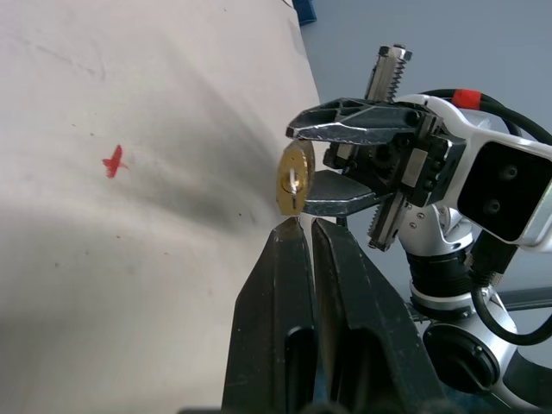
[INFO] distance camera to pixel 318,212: 5.8 in
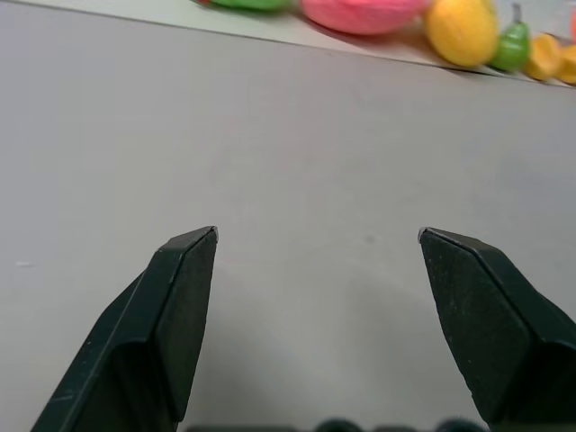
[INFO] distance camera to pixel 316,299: 4.8 in
